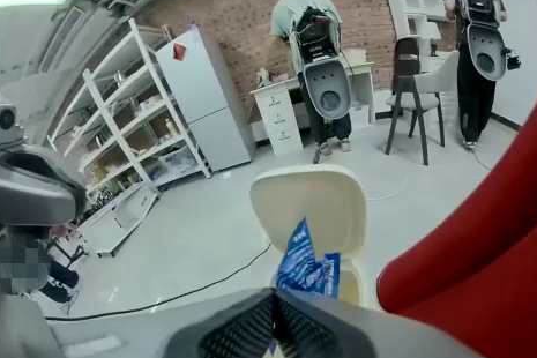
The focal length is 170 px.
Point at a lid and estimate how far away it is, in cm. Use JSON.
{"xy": [327, 195], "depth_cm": 24.2}
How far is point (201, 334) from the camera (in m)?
0.065
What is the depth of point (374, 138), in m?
1.619
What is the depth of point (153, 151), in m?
1.864
